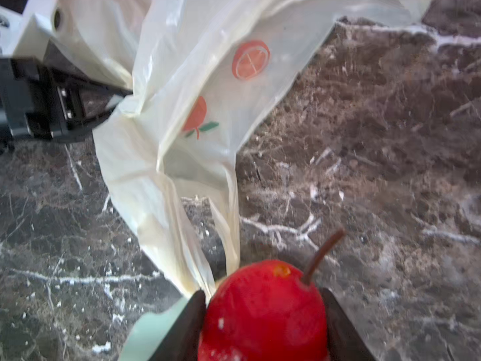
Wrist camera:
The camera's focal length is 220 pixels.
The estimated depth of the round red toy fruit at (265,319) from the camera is 67 millimeters.
